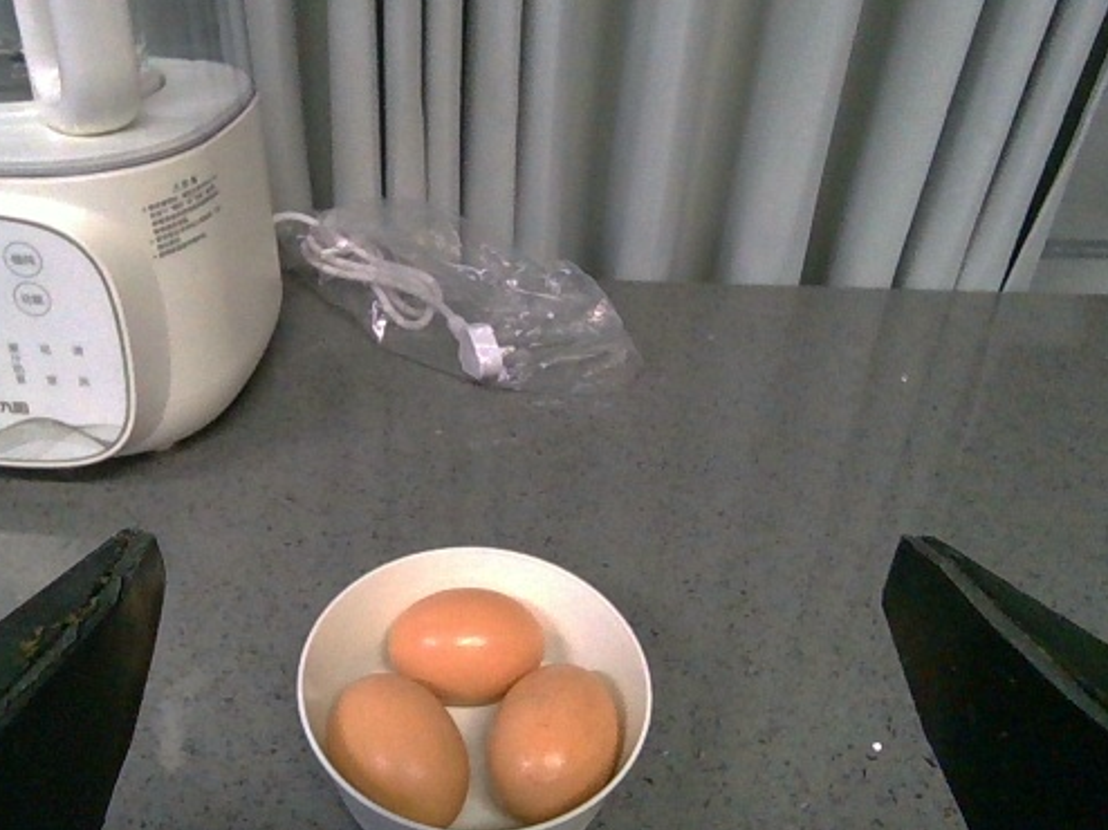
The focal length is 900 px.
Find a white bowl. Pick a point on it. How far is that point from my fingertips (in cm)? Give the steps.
Where the fingertips would meet: pixel (506, 560), depth ≈ 10.0 cm
White bowl: pixel (586, 633), depth ≈ 32.8 cm
Forward = object depth - fingertip depth = 32.8 - 10.0 = 22.8 cm
Right of the fingertips ≈ 4.7 cm
Down from the fingertips ≈ 7.8 cm
Straight-line distance = sqrt(forward^2 + right^2 + down^2) = sqrt(22.8^2 + 4.7^2 + 7.8^2) = 24.6 cm
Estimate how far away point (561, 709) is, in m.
0.290
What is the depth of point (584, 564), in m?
0.411
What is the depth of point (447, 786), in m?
0.279
